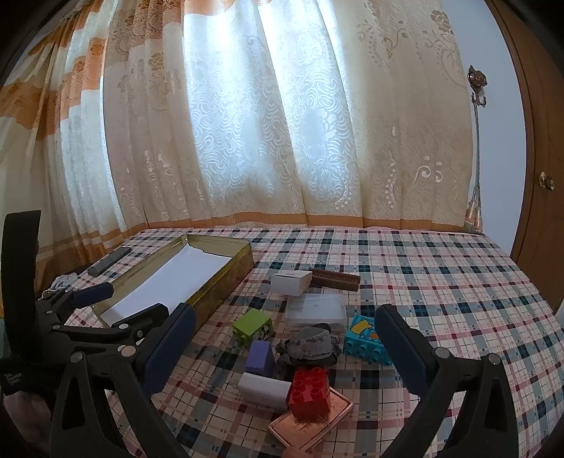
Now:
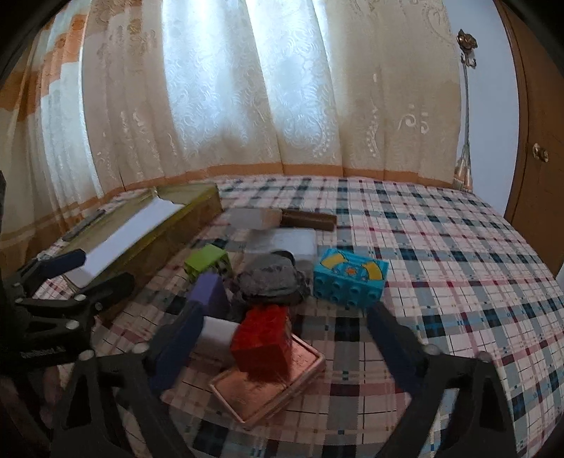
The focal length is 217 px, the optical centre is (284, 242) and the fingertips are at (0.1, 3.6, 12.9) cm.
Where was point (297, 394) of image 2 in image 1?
[333, 429]
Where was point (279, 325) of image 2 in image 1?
[323, 383]
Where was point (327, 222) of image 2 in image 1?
[352, 283]
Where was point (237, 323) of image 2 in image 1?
[289, 383]
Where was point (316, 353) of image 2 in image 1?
[347, 400]
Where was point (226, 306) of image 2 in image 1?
[273, 364]
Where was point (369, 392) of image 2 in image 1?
[385, 425]
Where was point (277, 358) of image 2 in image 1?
[321, 407]
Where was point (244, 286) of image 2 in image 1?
[292, 352]
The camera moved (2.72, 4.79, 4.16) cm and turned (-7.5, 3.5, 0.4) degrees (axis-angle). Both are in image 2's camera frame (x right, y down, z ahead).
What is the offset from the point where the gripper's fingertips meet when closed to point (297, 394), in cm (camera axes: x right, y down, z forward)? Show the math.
In image 1: (333, 429)
Lens distortion: too large to triangulate
Depth by eye ≈ 12.1 cm
Right of the camera ≈ 0.9 cm
Down from the camera ≈ 10.3 cm
Offset = (right, down, depth) - fingertips = (0.9, 10.3, 12.1) - (0.1, 3.6, 12.9) = (0.8, 6.7, -0.8) cm
Is that point where the fingertips would close? no
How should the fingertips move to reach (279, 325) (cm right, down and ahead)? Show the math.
In image 1: (323, 383)
Lens distortion: too large to triangulate
Depth by eye ≈ 13.1 cm
Right of the camera ≈ -0.3 cm
Down from the camera ≈ 5.2 cm
Offset = (right, down, depth) - fingertips = (-0.3, 5.2, 13.1) - (0.1, 3.6, 12.9) = (-0.4, 1.6, 0.2) cm
Is that point where the fingertips would close? maybe
